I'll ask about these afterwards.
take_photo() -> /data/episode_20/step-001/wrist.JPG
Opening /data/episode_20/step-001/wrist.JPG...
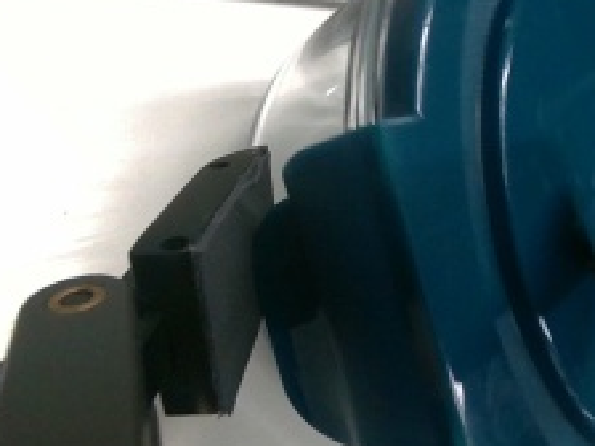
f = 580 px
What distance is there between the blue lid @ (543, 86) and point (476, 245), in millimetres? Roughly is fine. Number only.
48
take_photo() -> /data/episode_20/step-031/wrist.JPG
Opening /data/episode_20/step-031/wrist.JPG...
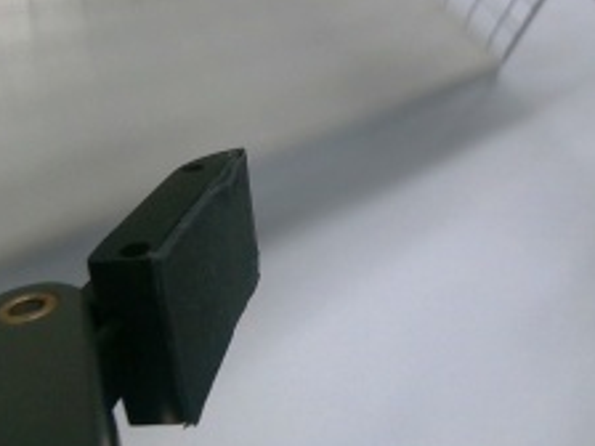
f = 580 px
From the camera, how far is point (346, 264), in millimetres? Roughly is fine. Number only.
296
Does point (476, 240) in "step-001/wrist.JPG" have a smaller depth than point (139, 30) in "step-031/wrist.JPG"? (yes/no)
Yes.
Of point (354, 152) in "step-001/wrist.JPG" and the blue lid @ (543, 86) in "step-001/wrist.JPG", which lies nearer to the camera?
point (354, 152) in "step-001/wrist.JPG"
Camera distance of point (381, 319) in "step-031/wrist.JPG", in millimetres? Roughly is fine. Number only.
281
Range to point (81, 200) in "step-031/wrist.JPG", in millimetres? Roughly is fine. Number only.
265
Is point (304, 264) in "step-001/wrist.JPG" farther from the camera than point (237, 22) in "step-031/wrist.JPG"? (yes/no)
No.
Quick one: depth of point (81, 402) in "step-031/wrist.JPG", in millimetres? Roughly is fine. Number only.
61
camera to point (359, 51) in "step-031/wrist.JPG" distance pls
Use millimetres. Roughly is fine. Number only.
379
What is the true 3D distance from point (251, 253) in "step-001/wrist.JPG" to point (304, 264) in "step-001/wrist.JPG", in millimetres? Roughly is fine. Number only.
9
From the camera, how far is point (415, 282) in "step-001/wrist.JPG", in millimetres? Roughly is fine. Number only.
79
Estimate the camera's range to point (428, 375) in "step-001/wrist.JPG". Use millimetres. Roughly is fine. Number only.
82
